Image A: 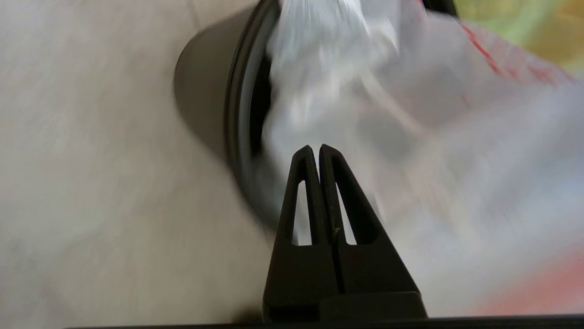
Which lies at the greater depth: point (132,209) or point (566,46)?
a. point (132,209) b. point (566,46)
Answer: b
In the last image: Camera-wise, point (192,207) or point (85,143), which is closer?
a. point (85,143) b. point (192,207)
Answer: a
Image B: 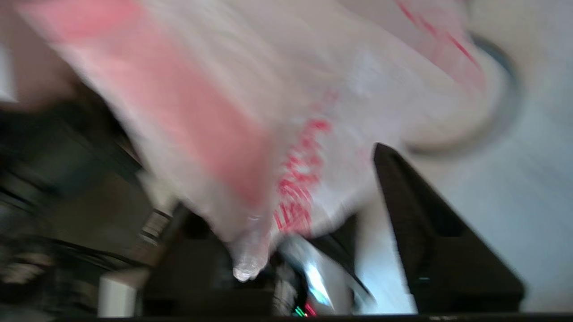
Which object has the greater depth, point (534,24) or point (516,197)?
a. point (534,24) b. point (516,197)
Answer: b
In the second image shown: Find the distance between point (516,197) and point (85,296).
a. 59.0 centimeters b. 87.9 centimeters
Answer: b
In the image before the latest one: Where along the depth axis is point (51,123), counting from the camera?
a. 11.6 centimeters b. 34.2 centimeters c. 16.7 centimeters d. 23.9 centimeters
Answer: b
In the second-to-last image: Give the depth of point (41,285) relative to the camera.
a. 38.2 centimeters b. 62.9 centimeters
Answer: a
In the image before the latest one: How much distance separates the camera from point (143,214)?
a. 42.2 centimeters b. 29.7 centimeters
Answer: a
